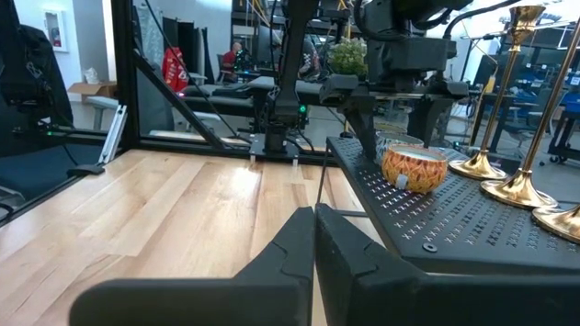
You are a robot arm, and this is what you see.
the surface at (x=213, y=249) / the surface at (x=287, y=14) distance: 0.49 metres.
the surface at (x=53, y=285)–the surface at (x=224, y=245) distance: 0.19 metres.
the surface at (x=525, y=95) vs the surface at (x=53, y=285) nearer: The surface at (x=53, y=285).
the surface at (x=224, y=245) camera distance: 0.41 metres.
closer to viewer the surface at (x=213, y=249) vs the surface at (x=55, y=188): The surface at (x=213, y=249).
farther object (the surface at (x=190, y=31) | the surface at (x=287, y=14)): The surface at (x=190, y=31).
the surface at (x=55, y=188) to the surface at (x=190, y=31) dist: 2.19 metres.
